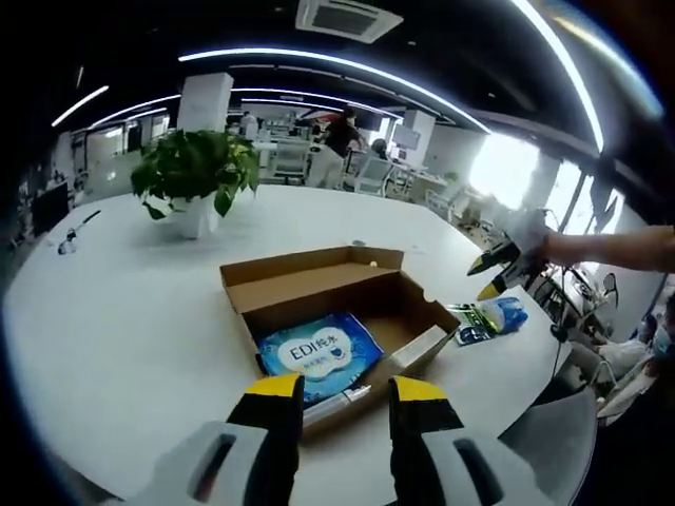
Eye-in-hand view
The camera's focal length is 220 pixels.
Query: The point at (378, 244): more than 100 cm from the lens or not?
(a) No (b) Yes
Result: a
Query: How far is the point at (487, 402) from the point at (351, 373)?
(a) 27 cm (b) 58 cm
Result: a
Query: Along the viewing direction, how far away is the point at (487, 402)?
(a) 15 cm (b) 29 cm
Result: b
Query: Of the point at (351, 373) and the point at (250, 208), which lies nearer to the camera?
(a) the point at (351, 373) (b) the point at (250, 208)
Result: a
